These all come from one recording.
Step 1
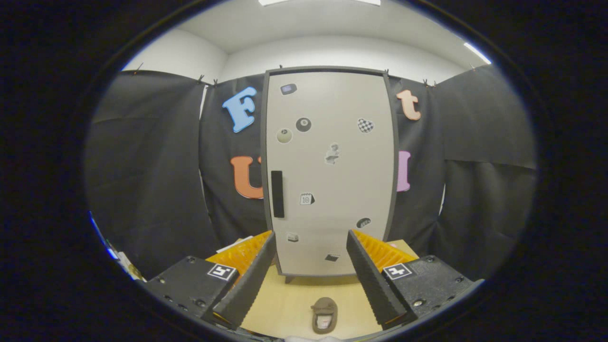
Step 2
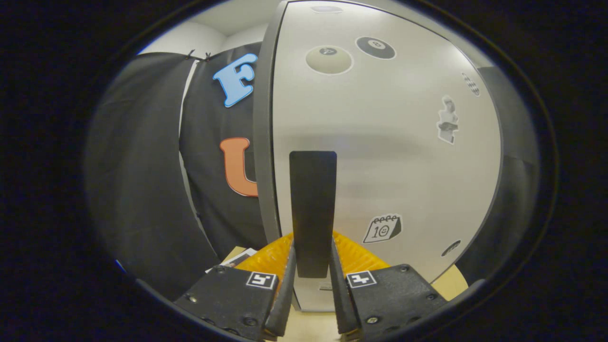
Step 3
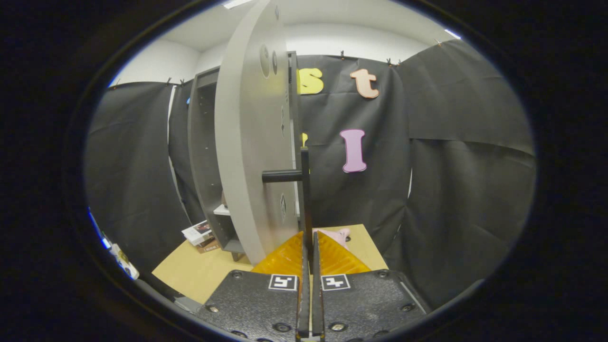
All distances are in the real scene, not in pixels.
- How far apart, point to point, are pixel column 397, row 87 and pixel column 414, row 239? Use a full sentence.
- The direct distance between pixel column 397, row 87 and pixel column 414, row 239 works out to 133.9 centimetres.
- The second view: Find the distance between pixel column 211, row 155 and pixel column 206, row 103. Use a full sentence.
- distance from pixel column 211, row 155 to pixel column 206, row 103 is roughly 39.0 centimetres
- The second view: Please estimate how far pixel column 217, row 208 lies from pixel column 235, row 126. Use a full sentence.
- Going straight from pixel column 217, row 208 to pixel column 235, row 126 covers 55.8 centimetres.
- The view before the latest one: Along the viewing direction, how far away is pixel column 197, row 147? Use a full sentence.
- Measured from the camera, pixel column 197, row 147 is 73.9 centimetres away.
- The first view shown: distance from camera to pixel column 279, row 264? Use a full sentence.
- The depth of pixel column 279, row 264 is 47.9 centimetres.
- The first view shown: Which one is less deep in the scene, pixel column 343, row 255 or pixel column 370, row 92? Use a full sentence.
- Depth-wise, of pixel column 343, row 255 and pixel column 370, row 92, the nearer is pixel column 370, row 92.
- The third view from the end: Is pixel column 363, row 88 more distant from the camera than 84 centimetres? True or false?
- false
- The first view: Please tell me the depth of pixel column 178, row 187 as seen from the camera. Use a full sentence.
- In camera coordinates, pixel column 178, row 187 has a depth of 80.2 centimetres.
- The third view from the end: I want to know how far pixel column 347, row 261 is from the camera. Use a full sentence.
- Pixel column 347, row 261 lies at roughly 46.0 centimetres from the camera.
